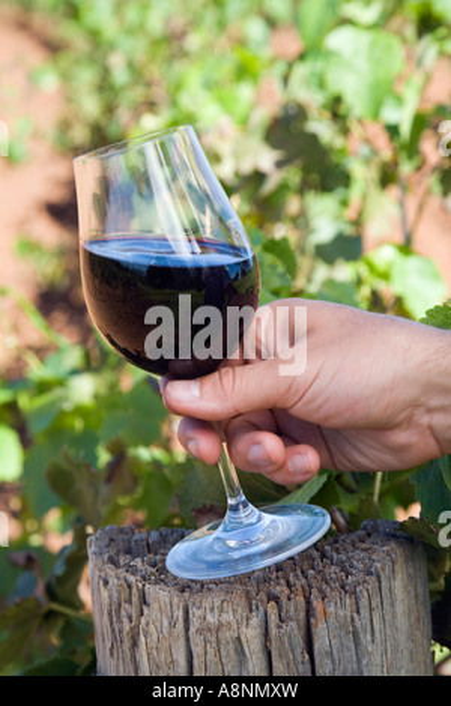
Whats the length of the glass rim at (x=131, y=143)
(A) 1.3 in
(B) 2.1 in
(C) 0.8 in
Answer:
B
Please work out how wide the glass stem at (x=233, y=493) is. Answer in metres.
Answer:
0.007 m
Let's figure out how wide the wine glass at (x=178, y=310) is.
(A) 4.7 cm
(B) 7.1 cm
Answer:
B
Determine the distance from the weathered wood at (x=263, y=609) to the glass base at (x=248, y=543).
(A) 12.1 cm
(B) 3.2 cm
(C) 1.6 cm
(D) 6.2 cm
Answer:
D
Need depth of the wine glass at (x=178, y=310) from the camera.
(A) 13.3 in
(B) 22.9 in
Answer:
B
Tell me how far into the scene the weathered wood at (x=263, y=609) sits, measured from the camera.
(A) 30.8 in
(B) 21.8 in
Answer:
B
